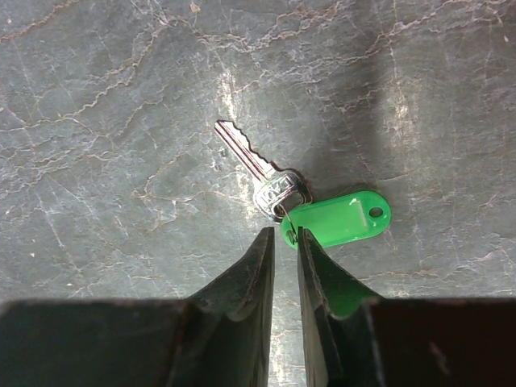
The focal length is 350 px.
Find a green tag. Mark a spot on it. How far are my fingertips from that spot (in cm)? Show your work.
Where the fingertips would meet: pixel (285, 235), depth: about 14.9 cm
Green tag: pixel (347, 218), depth: about 15.3 cm
Forward = object depth - fingertip depth = 15.3 - 14.9 = 0.4 cm
Right of the fingertips: about 2.7 cm
Down from the fingertips: about -0.7 cm
Straight-line distance = sqrt(forward^2 + right^2 + down^2) = sqrt(0.4^2 + 2.7^2 + (-0.7)^2) = 2.8 cm
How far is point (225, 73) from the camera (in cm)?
13.8
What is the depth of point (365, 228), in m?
0.154
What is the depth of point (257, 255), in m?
0.109
